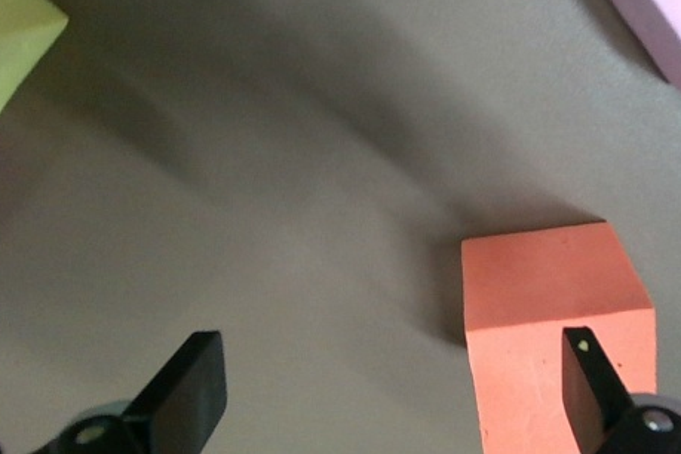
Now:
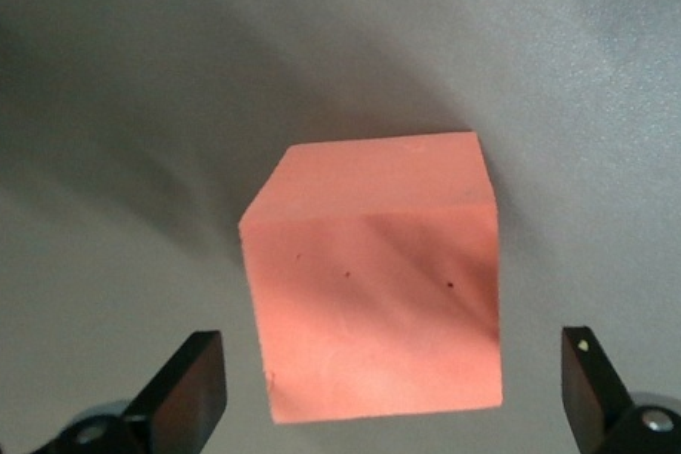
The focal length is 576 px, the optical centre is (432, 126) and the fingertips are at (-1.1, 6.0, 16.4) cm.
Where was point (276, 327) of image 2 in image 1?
[490, 399]
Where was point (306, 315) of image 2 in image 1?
[512, 390]
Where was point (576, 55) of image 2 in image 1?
out of view
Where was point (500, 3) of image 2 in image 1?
[627, 124]
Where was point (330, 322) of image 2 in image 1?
[529, 395]
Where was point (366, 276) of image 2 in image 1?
[557, 362]
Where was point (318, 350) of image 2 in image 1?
[520, 414]
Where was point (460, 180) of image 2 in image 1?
[618, 282]
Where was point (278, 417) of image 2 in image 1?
out of view
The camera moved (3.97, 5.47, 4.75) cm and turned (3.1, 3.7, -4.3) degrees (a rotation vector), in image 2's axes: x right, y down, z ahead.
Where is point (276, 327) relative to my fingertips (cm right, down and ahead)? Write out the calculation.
Match in image 1: (490, 399)
Lens distortion: small
Corrected for the turn = (490, 399) rotated by (-3.1, -3.7, 4.3) degrees = (431, 440)
Parallax in x = 431 - 276 = 155 px
Pixels from centre = 431 - 432 = -1 px
Depth = (focal length * move right - pixels from centre * move ahead) / parallax = (576 * 3.97 - (-1) * 4.75) / 155 = (2286.72 - (-4.75)) / 155 = 2291.47 / 155 = 14.8 cm
Right of the camera = (x - centre x) * depth / focal length = (276 - 432) * 14.8 / 576 = -4.0 cm
Down from the camera = (y - centre y) * depth / focal length = (327 - 126) * 14.8 / 576 = 5.2 cm
Offset = (right, down, depth) - fingertips = (-4.0, 5.2, 14.8) - (-1.1, 6.0, 16.4) = (-2.9, -0.8, -1.6) cm
Would closing now pinch that exact spot? maybe
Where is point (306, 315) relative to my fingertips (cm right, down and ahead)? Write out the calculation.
Match in image 1: (512, 390)
Lens distortion: small
Corrected for the turn = (512, 390) rotated by (-3.1, -3.7, 4.3) degrees = (454, 431)
Parallax in x = 454 - 306 = 148 px
Pixels from centre = 454 - 432 = 22 px
Depth = (focal length * move right - pixels from centre * move ahead) / parallax = (576 * 3.97 - 22 * 4.75) / 148 = (2286.72 - 104.5) / 148 = 2182.22 / 148 = 14.7 cm
Right of the camera = (x - centre x) * depth / focal length = (306 - 432) * 14.7 / 576 = -3.2 cm
Down from the camera = (y - centre y) * depth / focal length = (315 - 126) * 14.7 / 576 = 4.8 cm
Offset = (right, down, depth) - fingertips = (-3.2, 4.8, 14.7) - (-1.1, 6.0, 16.4) = (-2.1, -1.2, -1.7) cm
Would closing now pinch that exact spot? maybe
